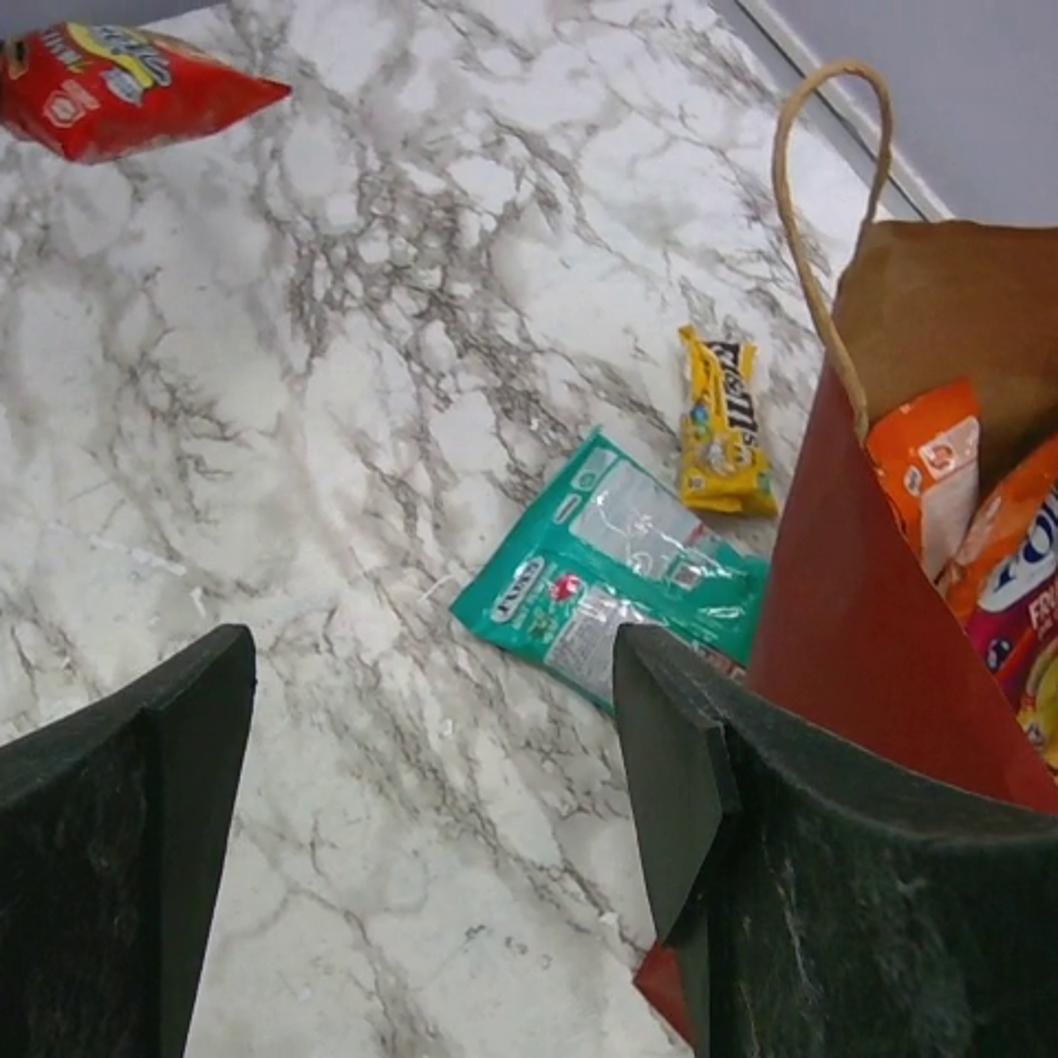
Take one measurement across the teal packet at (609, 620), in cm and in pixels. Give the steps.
Real span: about 11.3 cm
Edge pixels: (563, 680), (693, 514)
Span in pixels = sqrt((693 - 563)^2 + (680 - 514)^2) = 211 px
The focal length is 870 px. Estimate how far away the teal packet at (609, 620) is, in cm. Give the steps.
Depth = focal length * real span / span in pixels = 870 * 11.3 / 211 = 46.6 cm
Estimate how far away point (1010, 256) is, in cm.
30.6
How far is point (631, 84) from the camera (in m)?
0.66
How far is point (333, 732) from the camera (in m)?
0.46
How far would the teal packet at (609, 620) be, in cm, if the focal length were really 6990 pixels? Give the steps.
Depth = focal length * real span / span in pixels = 6990 * 11.3 / 211 = 374.3 cm
